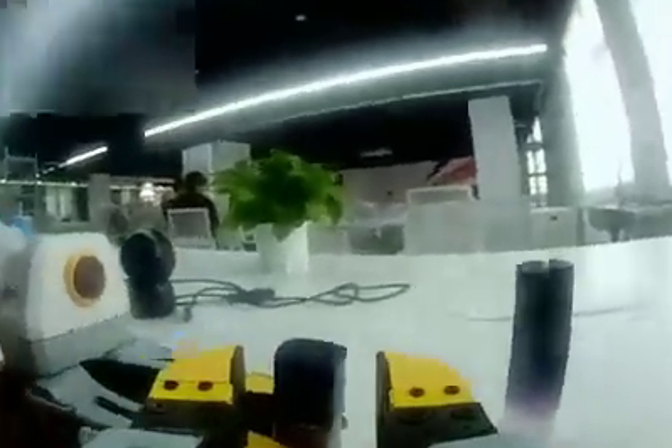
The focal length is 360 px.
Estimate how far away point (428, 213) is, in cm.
153.2
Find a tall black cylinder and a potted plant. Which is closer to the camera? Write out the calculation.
Tall black cylinder: at (536, 362), depth ≈ 16.0 cm
Potted plant: at (278, 194), depth ≈ 87.5 cm
Depths: 16.0 < 87.5
Closer: tall black cylinder
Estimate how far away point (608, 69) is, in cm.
214.1
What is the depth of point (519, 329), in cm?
17.6
